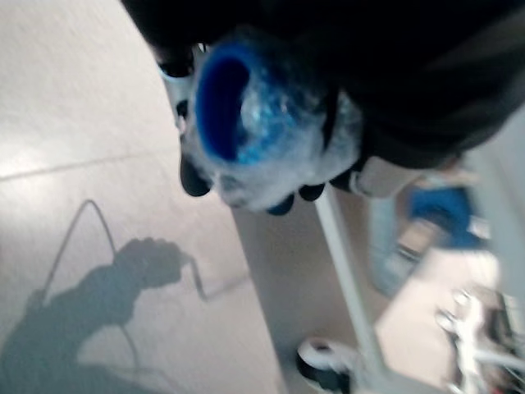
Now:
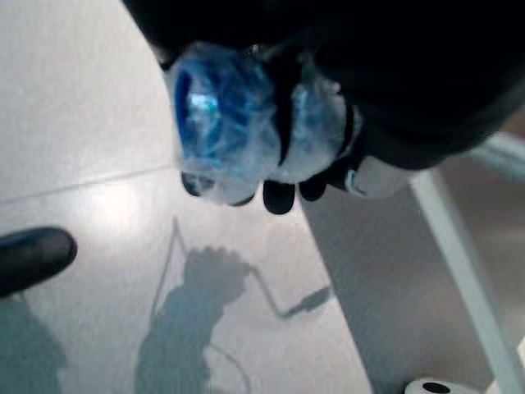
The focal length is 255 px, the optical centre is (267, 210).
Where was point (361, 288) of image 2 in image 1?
[272, 271]
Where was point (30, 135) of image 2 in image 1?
out of view
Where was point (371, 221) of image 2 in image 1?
[285, 214]
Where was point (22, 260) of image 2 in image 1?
out of view
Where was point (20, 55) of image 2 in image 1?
out of view
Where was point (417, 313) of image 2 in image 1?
[315, 290]
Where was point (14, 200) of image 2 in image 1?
out of view
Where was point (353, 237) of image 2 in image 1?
[270, 228]
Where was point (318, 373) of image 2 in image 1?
[231, 343]
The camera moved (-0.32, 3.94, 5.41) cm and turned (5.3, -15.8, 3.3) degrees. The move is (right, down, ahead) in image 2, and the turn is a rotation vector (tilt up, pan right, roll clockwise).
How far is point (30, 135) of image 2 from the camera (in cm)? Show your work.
Same point in image 1: out of view, so can't triangulate
Depth: about 41.4 cm
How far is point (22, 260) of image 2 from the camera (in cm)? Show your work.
Same point in image 1: out of view, so can't triangulate
Depth: about 34.0 cm
